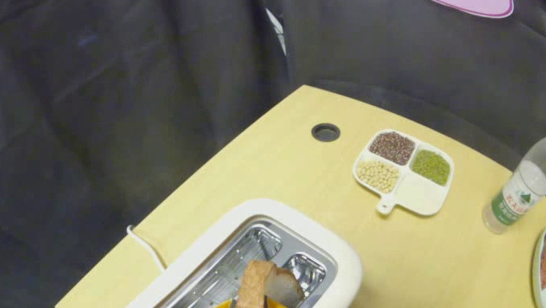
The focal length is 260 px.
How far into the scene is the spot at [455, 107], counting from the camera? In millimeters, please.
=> Roughly 485 millimeters from the viewpoint.
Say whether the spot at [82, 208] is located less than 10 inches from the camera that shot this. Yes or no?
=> no
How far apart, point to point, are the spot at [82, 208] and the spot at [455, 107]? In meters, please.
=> Around 0.915 meters.
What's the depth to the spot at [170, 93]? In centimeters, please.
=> I'd estimate 57.6 centimeters.
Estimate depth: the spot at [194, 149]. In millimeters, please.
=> The camera is 681 millimeters from the spot at [194, 149].
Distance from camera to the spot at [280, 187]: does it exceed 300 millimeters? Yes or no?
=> yes
